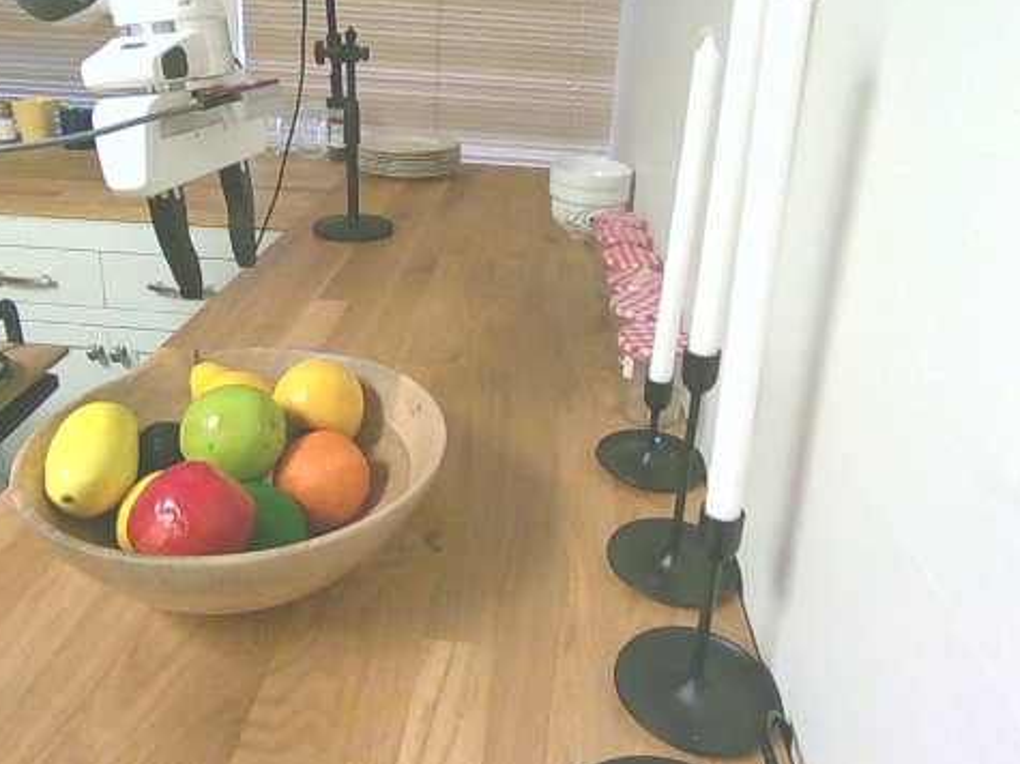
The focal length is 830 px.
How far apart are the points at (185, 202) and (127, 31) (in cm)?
13.9
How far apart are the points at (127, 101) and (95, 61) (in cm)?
4.3
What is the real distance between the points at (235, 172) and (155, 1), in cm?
16.8
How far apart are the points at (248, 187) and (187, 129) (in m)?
0.109
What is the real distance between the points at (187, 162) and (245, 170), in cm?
10.1
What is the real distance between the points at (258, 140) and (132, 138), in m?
0.175
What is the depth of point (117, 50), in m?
0.632
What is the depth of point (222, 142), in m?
0.717
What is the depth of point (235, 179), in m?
0.755
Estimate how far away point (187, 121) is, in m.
0.674
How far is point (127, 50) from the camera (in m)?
0.627
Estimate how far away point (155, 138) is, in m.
0.630
